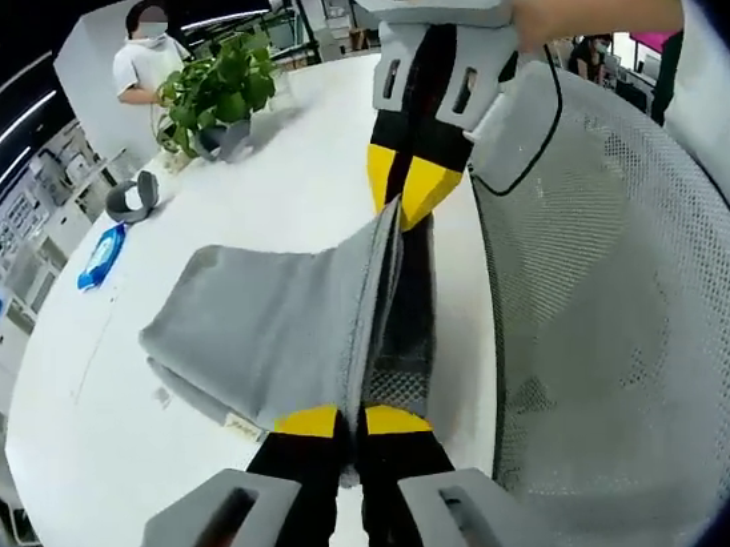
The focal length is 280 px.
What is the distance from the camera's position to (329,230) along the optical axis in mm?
344

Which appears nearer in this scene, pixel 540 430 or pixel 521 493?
pixel 521 493

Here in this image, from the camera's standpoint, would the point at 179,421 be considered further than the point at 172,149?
No

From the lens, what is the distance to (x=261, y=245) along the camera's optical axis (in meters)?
0.352

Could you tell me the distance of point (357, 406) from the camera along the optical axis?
10.4cm

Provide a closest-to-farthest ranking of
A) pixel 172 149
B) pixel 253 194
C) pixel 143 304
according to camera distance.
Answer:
1. pixel 143 304
2. pixel 253 194
3. pixel 172 149

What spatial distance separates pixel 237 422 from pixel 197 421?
0.167 feet

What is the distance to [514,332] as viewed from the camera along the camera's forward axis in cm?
22.2

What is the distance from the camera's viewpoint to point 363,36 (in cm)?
514.1

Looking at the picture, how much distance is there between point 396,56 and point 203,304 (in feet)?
0.977

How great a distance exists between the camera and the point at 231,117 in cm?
54.3

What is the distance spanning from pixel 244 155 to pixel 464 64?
1.968 feet

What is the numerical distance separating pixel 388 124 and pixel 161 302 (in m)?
0.375

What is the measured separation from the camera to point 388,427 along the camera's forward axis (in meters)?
0.085

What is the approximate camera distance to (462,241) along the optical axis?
0.296 metres

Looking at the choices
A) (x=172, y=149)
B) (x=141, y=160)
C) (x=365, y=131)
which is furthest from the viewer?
(x=141, y=160)

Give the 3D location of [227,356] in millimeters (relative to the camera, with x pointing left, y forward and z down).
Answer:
(131, 238, 78)

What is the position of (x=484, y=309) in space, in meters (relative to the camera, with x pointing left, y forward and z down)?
(-0.109, 0.243, 0.033)

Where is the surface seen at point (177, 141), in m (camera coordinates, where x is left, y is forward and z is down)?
(0.480, 0.552, -0.341)

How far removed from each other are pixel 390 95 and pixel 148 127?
10.493 feet

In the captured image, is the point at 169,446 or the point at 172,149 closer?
the point at 169,446

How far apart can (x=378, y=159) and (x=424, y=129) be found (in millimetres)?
34

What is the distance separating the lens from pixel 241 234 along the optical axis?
377 mm
